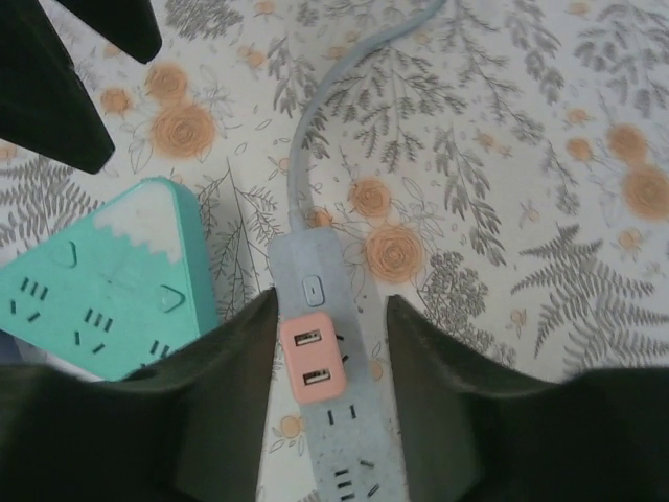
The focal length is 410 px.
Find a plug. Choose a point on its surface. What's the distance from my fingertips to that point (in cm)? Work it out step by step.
Where the fingertips would meet: pixel (331, 302), depth ≈ 14.9 cm
Plug: pixel (315, 365), depth ≈ 18.9 cm
Ahead = object depth - fingertip depth = 18.9 - 14.9 = 4.0 cm
Right of the fingertips ≈ -0.8 cm
Down from the fingertips ≈ 3.4 cm
Straight-line distance = √(ahead² + right² + down²) = √(4.0² + (-0.8)² + 3.4²) = 5.3 cm
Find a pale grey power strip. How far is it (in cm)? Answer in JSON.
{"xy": [356, 460], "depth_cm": 22.3}
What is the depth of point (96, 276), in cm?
22.9
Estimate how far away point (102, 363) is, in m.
0.23
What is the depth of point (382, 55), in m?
0.32
